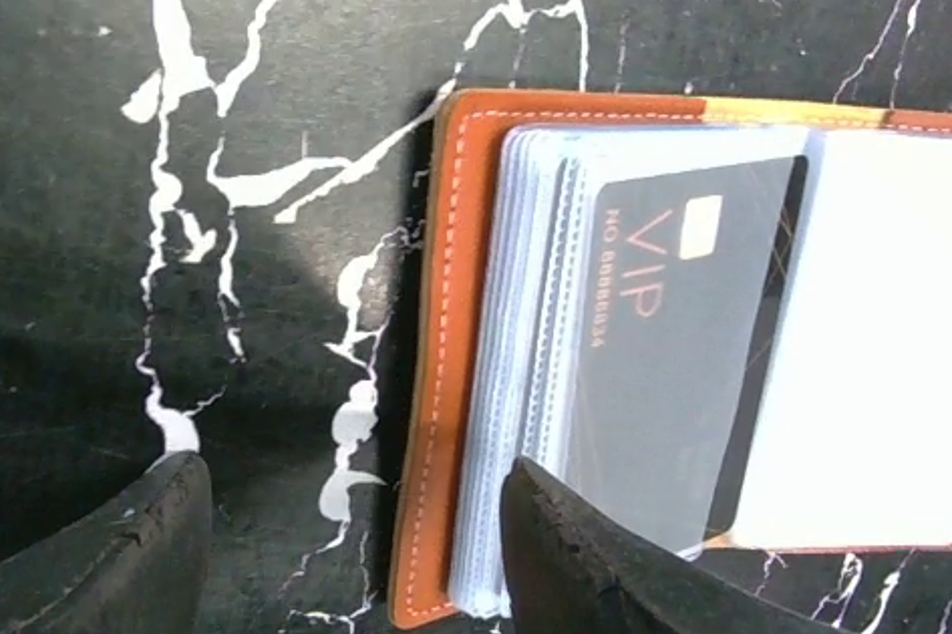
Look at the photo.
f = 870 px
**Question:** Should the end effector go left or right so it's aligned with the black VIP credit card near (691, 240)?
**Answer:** Right.

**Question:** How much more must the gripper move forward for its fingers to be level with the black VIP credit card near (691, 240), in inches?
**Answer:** Something like 1.3 inches.

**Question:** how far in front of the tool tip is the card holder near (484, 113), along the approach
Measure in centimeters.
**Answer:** That'd be 3.9 centimeters.

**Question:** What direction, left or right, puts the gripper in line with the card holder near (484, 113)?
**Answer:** Pretty sure it's right.

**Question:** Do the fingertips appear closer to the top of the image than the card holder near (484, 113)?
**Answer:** No.

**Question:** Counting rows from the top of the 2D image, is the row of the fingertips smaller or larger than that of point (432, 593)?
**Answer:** The row number is smaller for the fingertips.

